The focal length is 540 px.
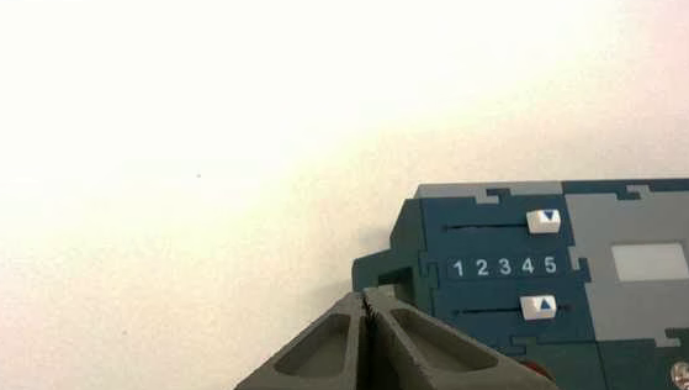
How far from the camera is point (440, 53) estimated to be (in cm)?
52.4

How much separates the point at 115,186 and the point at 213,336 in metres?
0.155

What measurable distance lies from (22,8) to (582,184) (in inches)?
20.97

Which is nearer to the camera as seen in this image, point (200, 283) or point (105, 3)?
point (200, 283)

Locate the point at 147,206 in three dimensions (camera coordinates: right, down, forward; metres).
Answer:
(-0.164, 0.010, 0.439)

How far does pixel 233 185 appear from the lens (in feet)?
1.481

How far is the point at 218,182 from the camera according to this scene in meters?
0.452

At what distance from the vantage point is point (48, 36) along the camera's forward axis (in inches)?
19.99

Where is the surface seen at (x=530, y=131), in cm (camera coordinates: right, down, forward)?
(16.9, -5.7, 49.3)

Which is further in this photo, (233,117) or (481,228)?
(233,117)

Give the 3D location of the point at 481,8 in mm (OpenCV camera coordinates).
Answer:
(138, -188, 552)

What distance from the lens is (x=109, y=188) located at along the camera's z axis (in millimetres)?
443

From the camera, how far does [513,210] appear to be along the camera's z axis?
1.186ft

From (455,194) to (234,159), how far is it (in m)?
0.198

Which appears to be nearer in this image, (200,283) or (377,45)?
(200,283)

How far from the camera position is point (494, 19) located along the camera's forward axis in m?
0.548

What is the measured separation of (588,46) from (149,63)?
42.5cm

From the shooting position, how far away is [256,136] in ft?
1.553

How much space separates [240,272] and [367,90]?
205 millimetres

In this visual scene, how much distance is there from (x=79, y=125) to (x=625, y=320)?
1.489 feet

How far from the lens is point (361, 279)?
1.104 feet

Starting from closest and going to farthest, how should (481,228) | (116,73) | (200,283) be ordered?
(481,228) → (200,283) → (116,73)

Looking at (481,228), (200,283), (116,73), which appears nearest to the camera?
(481,228)
